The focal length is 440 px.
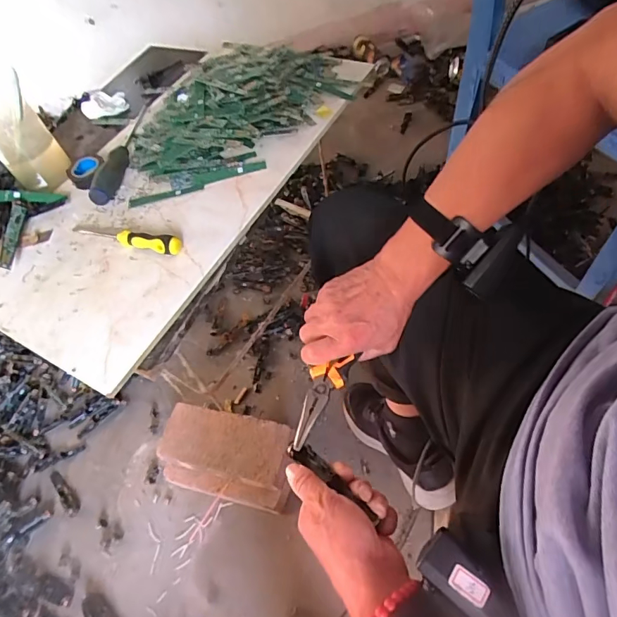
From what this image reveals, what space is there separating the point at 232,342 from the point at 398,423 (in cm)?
42.0

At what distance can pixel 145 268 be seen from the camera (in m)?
0.50

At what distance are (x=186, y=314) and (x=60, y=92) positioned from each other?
1.11 metres

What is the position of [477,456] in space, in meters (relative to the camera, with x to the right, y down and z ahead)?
(0.152, 0.133, 0.398)

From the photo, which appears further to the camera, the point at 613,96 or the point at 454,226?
the point at 454,226

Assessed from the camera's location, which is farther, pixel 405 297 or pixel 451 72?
pixel 451 72

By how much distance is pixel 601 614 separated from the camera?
22.9cm

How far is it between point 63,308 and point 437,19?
1.11 metres

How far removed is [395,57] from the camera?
1132 mm

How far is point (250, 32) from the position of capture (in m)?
1.10

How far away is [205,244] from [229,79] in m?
0.25

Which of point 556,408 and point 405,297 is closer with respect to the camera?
point 556,408

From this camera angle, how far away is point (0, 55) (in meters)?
1.15

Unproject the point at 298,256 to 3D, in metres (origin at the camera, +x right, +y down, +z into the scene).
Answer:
(-0.023, -0.120, 1.014)

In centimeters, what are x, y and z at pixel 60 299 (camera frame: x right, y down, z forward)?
(-27.8, -1.0, 49.9)

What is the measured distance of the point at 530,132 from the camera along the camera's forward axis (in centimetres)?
31.7

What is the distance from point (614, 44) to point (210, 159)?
439 mm

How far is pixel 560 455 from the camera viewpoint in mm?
275

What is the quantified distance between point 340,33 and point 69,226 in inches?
34.72

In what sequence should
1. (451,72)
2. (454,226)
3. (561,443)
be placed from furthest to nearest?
(451,72) → (454,226) → (561,443)

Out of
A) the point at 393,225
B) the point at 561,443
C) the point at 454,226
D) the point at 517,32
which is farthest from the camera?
the point at 517,32

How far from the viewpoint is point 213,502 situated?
773 millimetres

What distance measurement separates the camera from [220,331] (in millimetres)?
950
